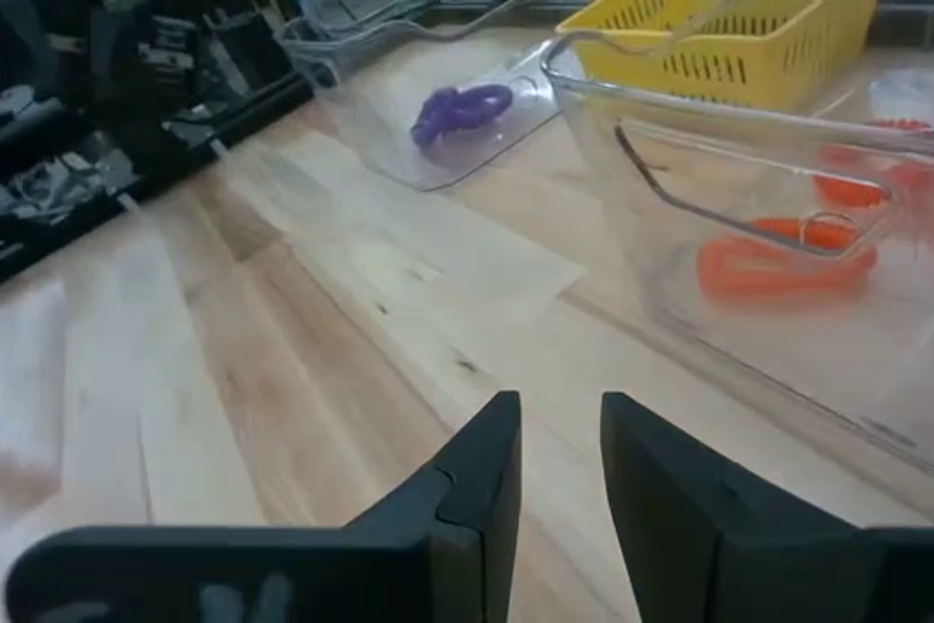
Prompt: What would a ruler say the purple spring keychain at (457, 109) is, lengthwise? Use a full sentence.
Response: Judging from the image, the purple spring keychain at (457, 109) is about 78 millimeters long.

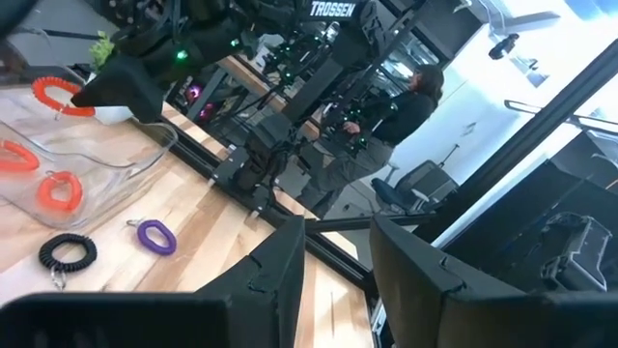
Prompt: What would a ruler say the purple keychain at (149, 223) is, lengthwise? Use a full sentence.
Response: Judging from the image, the purple keychain at (149, 223) is about 62 millimeters long.

